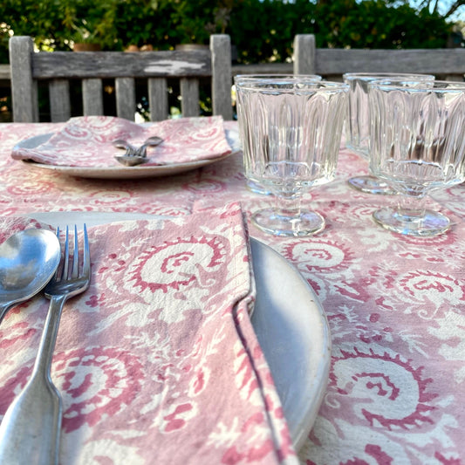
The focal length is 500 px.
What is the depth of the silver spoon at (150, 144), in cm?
84.2
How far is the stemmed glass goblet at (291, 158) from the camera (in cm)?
53.9
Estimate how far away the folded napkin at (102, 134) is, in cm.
84.2
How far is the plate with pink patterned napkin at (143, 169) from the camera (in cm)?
65.6
